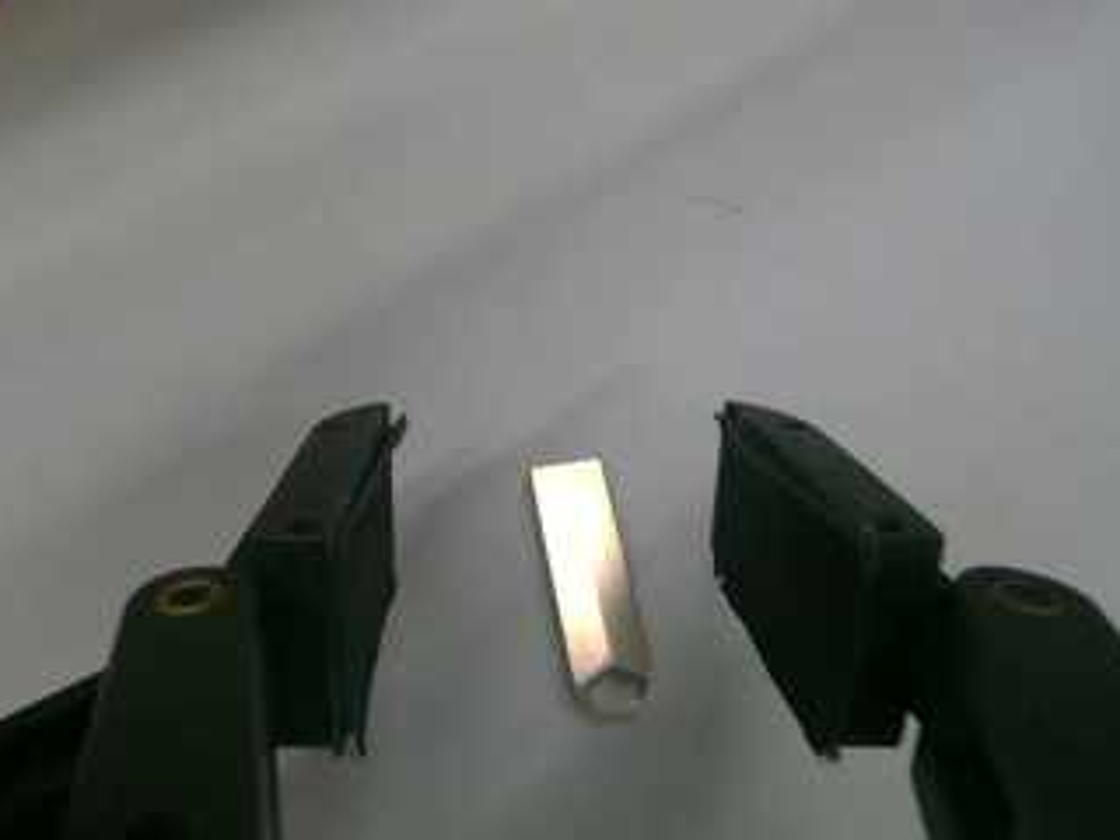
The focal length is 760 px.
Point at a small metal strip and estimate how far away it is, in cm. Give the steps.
Position in the image: (607, 652)
Edge pixels: (560, 462), (623, 717)
Apparent span = sqrt((623 - 560)^2 + (717 - 462)^2) = 263 px
Real span ≈ 4.0 cm
Depth = focal length * real span / apparent span = 760 * 4.0 / 263 = 11.6 cm
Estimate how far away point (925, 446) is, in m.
0.130
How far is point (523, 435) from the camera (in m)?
0.127
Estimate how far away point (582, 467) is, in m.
0.124
